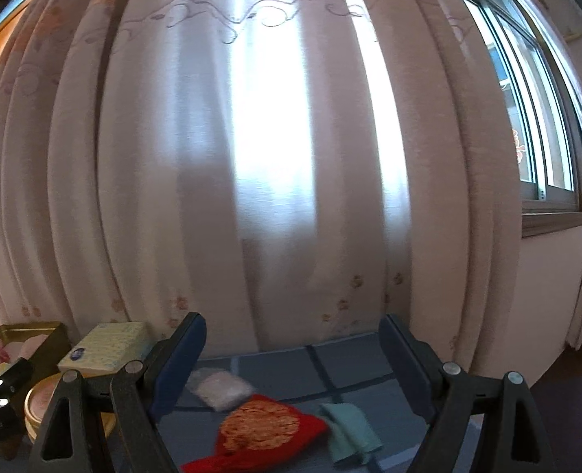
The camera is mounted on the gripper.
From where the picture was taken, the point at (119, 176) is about 258 millimetres away.
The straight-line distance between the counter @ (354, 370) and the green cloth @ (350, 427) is 113 millimetres.
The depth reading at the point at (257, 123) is 282 millimetres.
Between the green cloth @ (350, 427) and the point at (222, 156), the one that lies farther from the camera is the point at (222, 156).
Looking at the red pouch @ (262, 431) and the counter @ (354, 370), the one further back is the counter.
